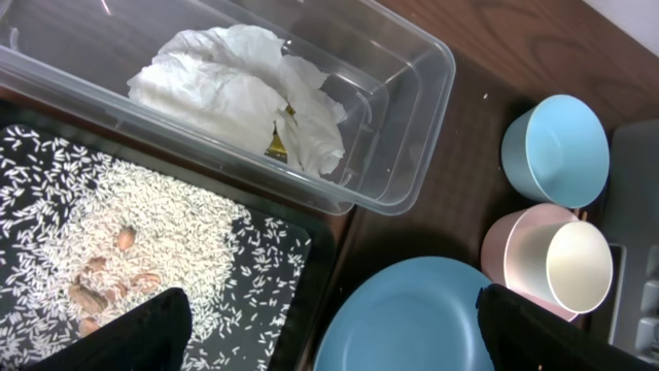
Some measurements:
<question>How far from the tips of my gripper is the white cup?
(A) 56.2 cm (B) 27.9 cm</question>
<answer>B</answer>
